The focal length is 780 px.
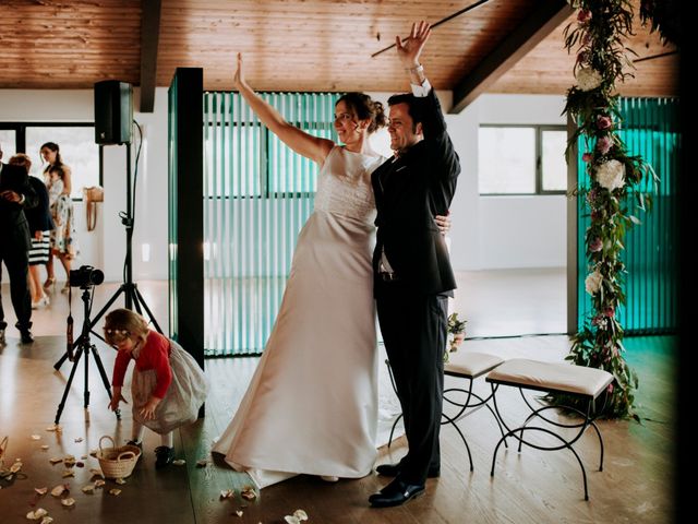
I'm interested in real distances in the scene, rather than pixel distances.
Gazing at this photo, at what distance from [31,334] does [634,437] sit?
475 cm

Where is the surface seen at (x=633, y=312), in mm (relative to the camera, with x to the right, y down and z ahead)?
(2493, 445, 6859)

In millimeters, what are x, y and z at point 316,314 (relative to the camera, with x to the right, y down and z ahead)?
(-132, 217, 3213)

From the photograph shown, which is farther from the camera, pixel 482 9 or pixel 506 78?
pixel 506 78

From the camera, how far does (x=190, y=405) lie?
3.45 m

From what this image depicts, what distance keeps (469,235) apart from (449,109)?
245 centimetres

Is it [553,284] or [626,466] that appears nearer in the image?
[626,466]

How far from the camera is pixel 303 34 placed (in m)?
8.86

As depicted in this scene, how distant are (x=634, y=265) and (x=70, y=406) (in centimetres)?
480

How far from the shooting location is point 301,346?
3.20 metres

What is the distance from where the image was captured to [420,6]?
852 centimetres

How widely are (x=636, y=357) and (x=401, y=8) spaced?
4661mm

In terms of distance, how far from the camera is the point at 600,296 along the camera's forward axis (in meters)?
4.18

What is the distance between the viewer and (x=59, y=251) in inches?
372

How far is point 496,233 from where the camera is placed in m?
13.0

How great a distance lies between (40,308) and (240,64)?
5726 millimetres

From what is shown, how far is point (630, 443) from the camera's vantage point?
145 inches

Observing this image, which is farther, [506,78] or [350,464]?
[506,78]

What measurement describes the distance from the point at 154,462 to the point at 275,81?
7124mm

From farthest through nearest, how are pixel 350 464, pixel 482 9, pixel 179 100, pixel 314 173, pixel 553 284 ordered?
pixel 553 284, pixel 482 9, pixel 314 173, pixel 179 100, pixel 350 464

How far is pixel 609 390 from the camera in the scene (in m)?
4.04

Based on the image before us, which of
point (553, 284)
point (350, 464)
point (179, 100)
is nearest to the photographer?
point (350, 464)

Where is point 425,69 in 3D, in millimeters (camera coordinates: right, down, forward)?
(963, -2411, 9789)
